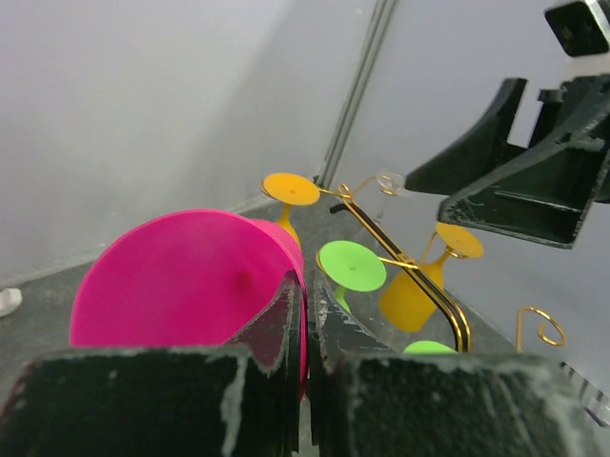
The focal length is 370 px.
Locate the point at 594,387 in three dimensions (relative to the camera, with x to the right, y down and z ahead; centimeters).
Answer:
(58.2, 32.7, 75.6)

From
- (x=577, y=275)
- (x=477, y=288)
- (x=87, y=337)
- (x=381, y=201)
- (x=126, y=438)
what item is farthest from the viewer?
(x=381, y=201)

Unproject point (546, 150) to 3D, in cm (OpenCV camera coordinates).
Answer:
(13.7, -4.5, 21.4)

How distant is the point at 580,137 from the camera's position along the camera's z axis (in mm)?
206

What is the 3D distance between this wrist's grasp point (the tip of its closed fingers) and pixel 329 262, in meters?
0.251

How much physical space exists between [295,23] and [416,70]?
299 mm

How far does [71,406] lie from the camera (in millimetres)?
31

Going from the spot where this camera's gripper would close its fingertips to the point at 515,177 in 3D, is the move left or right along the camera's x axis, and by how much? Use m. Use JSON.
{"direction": "right", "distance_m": 0.126}

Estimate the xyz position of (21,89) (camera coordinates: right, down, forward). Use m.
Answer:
(-0.350, -0.167, 0.445)

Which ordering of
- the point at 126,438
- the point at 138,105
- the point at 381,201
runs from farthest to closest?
the point at 381,201
the point at 138,105
the point at 126,438

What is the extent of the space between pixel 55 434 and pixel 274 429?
1.34 inches

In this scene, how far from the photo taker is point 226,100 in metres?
0.663

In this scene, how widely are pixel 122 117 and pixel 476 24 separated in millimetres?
658

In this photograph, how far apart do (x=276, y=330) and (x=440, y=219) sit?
0.176 metres

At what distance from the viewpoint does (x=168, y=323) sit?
0.167 metres

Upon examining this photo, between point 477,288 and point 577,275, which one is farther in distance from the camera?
point 477,288

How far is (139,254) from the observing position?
154 mm

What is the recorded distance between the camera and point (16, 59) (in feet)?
1.393

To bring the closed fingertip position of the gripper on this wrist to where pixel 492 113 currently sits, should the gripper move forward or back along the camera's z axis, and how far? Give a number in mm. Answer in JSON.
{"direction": "forward", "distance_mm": 150}

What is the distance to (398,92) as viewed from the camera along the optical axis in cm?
86.2

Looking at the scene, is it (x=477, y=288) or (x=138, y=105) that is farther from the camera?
(x=477, y=288)

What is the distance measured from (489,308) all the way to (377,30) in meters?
0.689

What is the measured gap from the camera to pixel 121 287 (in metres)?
0.150

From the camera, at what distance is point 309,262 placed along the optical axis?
2.674ft

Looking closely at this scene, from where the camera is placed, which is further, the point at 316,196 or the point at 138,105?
the point at 138,105

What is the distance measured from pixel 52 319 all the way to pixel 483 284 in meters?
0.853

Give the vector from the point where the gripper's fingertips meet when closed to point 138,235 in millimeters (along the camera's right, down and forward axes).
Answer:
(-67, -16, 1)
